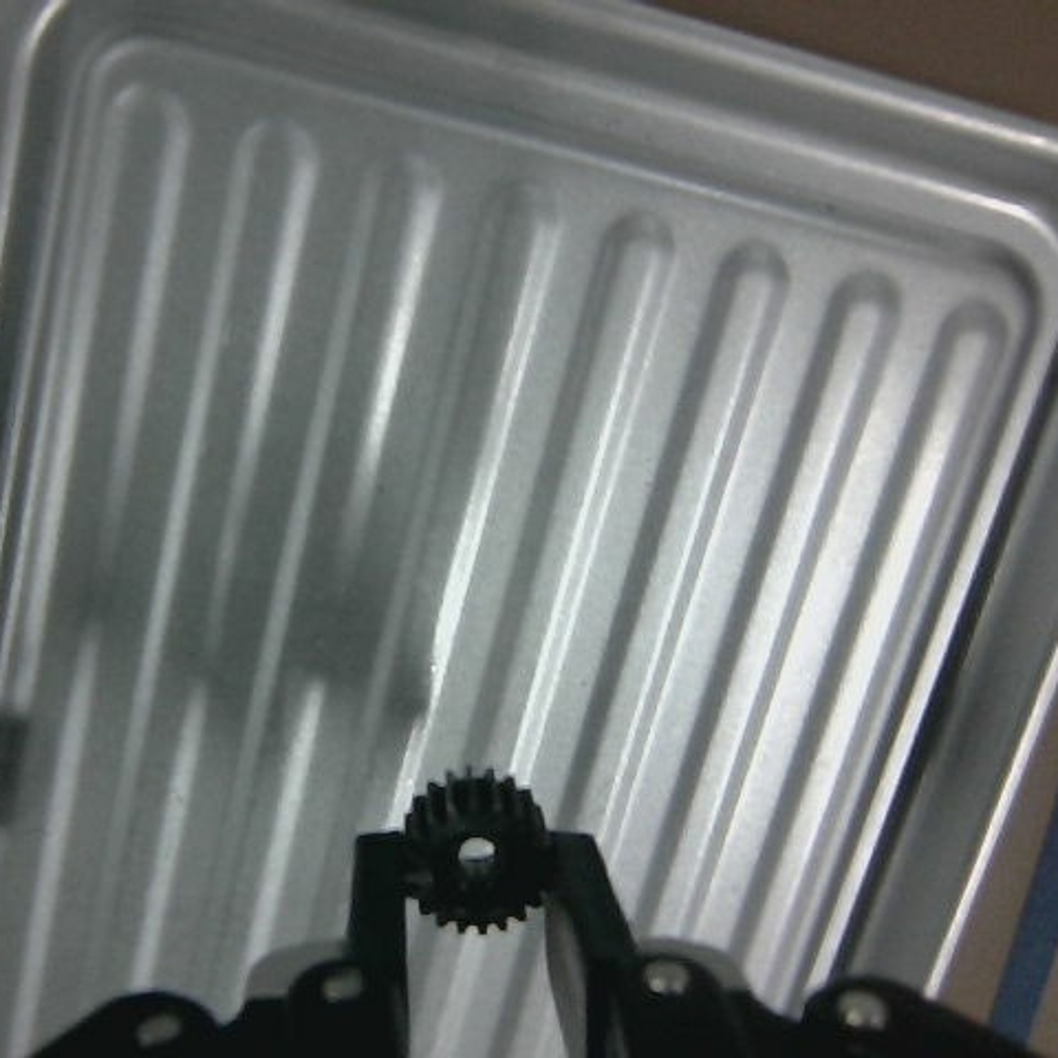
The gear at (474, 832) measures 19 millimetres across.
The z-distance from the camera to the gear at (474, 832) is 142 millimetres.
